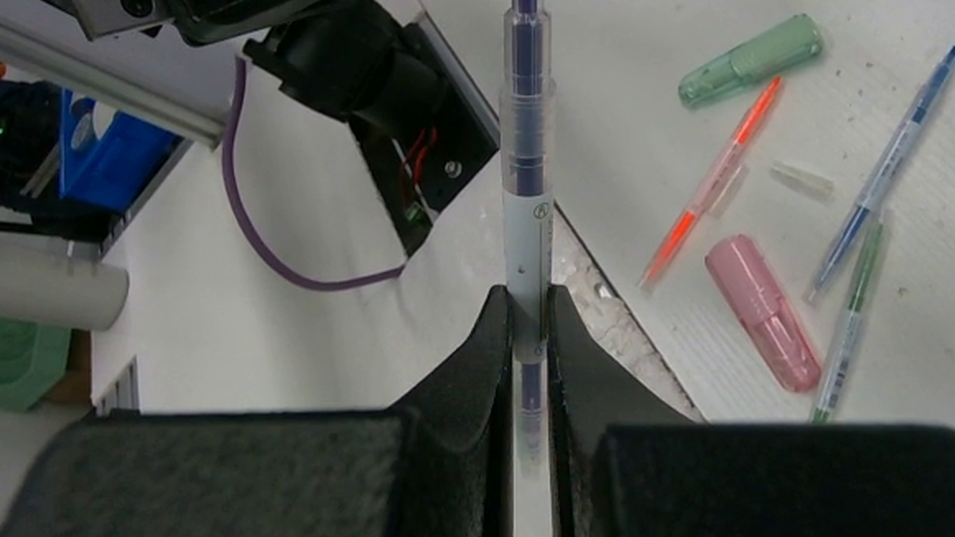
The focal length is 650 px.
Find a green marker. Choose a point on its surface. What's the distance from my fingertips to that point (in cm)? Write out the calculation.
Where the fingertips would meet: at (534, 284), depth ≈ 14.9 cm
Green marker: at (787, 43), depth ≈ 36.3 cm
Ahead = object depth - fingertip depth = 36.3 - 14.9 = 21.4 cm
Right of the fingertips ≈ 14.1 cm
Down from the fingertips ≈ -10.9 cm
Distance = sqrt(ahead^2 + right^2 + down^2) = sqrt(21.4^2 + 14.1^2 + (-10.9)^2) = 27.8 cm
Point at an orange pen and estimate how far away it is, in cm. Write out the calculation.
Pixel: (722, 172)
Edges: (645, 289), (781, 82)
Size in pixels = sqrt((781 - 645)^2 + (289 - 82)^2) = 248 px
True size ≈ 14.1 cm
Distance from the camera = focal length * true size / size in pixels = 650 * 14.1 / 248 = 37.0 cm
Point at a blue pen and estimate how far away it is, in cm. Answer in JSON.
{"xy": [909, 130], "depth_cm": 31.6}
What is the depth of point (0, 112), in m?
1.27
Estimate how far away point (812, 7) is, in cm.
37.3
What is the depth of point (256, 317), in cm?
60.5
